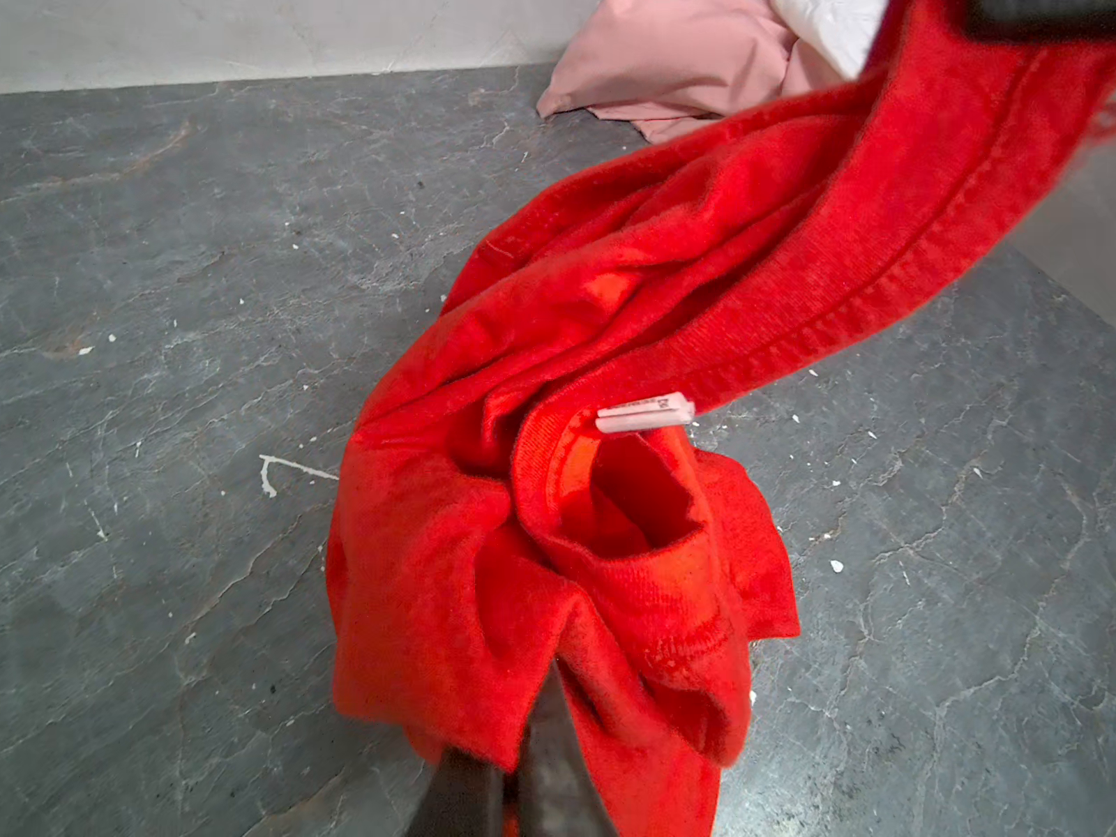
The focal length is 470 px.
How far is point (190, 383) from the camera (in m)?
0.276
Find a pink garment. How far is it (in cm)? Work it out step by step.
Pixel: (669, 65)
Endpoints: (554, 71), (835, 71)
Size in the image = 835 - 554 = 281 px
Physical size ≈ 26.3 cm
Depth = focal length · physical size / size in the image = 470 · 26.3 / 281 = 44.0 cm
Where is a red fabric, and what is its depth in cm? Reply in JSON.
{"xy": [660, 312], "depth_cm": 10.4}
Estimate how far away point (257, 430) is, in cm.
26.8
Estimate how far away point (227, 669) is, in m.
0.208
